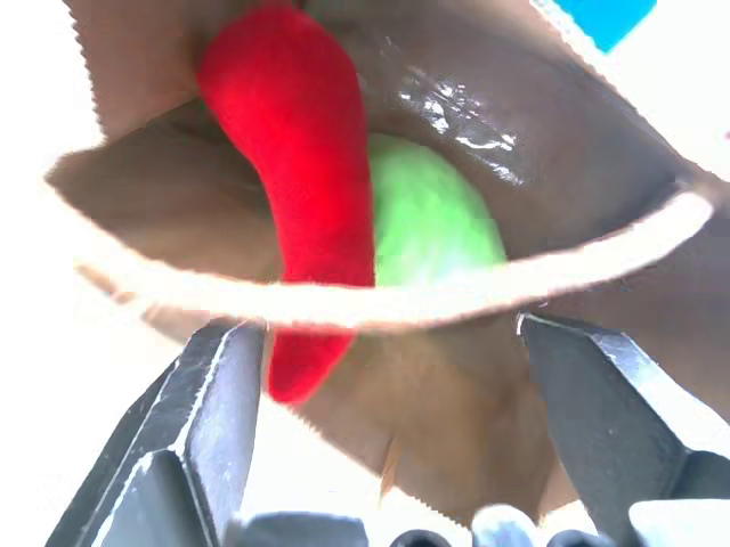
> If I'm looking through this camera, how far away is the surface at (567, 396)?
8 centimetres
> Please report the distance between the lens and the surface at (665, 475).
6 centimetres
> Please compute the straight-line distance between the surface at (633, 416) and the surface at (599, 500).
2 centimetres
